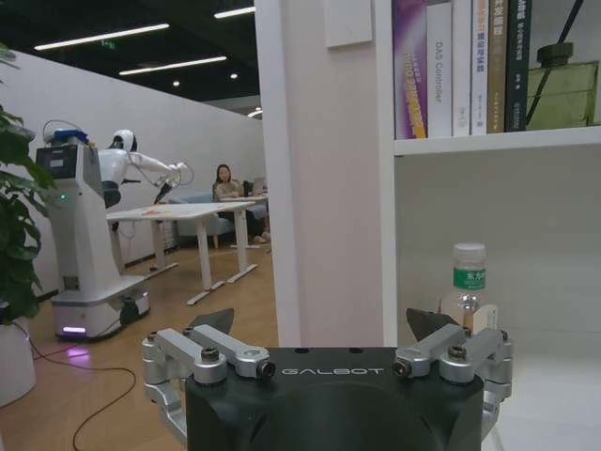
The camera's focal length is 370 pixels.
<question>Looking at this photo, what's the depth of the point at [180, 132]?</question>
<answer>5.26 m.</answer>
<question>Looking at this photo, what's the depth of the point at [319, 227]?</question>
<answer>0.76 m.</answer>
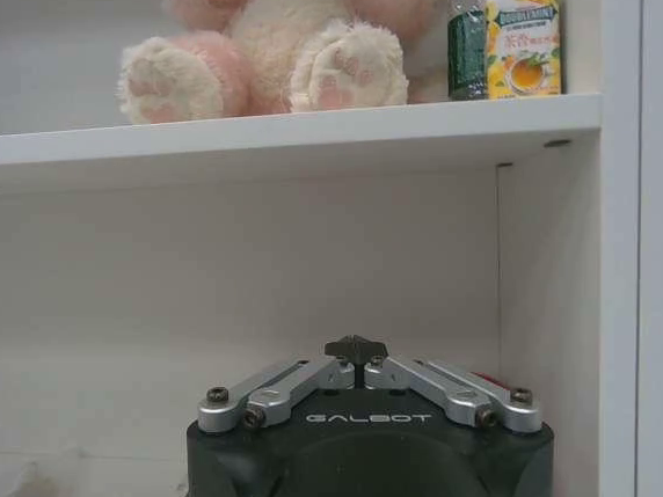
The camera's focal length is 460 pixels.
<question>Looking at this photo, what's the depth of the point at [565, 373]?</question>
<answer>0.29 m.</answer>
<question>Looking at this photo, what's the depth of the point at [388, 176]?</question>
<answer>0.48 m.</answer>
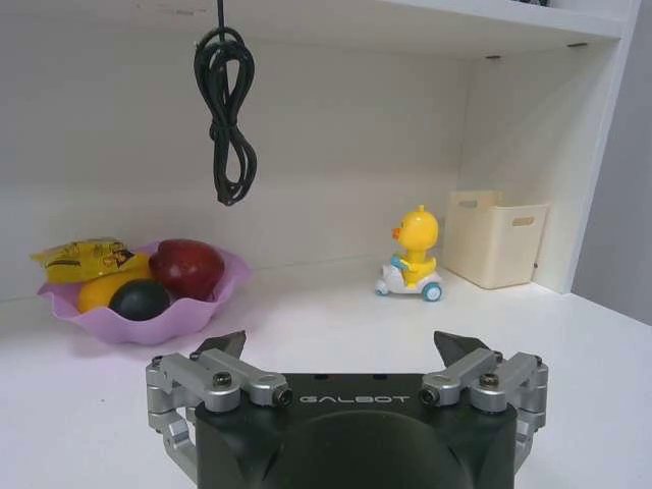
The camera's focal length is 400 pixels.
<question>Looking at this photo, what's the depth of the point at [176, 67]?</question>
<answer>0.54 m.</answer>
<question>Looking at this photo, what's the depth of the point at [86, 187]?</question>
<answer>0.54 m.</answer>
